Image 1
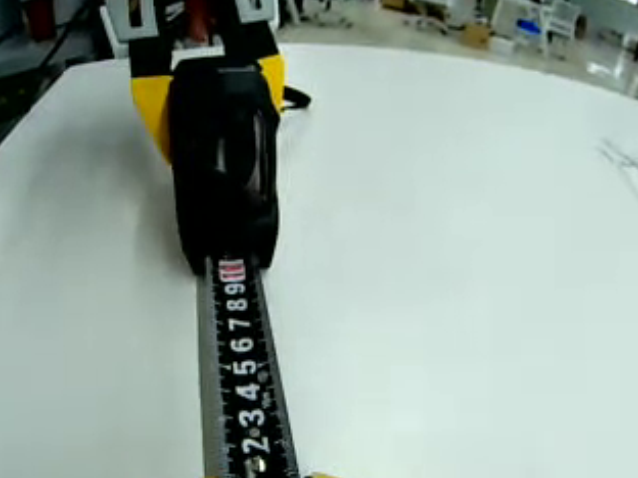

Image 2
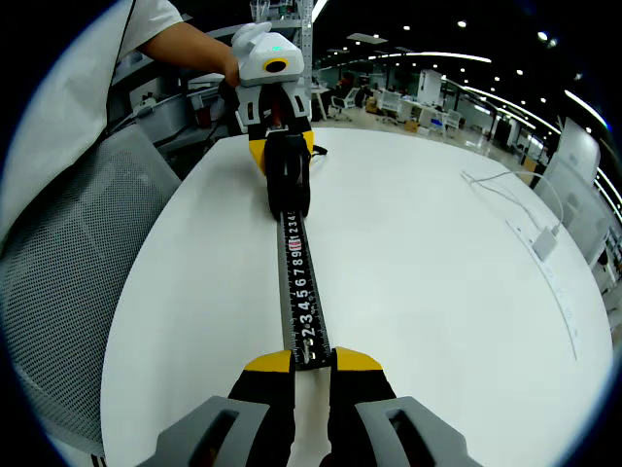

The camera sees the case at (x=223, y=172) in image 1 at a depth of 171 millimeters.
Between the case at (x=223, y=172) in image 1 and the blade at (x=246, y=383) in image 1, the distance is 84 millimeters.
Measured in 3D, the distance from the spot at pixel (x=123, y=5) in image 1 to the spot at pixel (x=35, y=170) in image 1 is 141 millimeters.
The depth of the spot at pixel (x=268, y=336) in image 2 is 132 millimeters.
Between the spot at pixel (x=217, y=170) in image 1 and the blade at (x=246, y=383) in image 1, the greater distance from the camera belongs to the spot at pixel (x=217, y=170) in image 1.
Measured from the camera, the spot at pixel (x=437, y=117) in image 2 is 2965 millimeters away.
